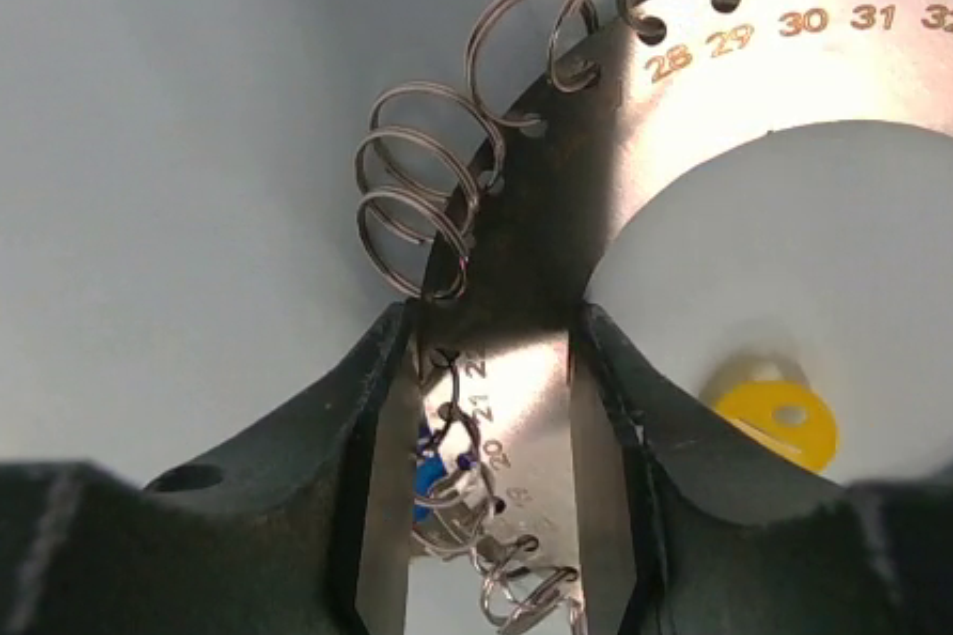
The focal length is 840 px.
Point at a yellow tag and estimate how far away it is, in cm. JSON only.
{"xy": [776, 413], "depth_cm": 15.5}
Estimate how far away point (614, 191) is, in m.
0.138
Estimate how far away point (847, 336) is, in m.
0.150
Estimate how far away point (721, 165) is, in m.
0.138
